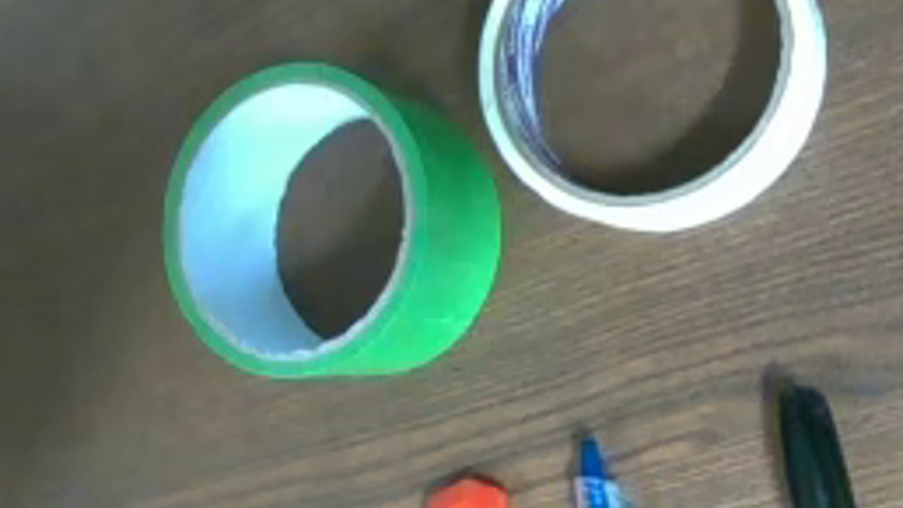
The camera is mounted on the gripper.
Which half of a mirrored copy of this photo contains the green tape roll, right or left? right
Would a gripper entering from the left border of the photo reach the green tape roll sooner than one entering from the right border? yes
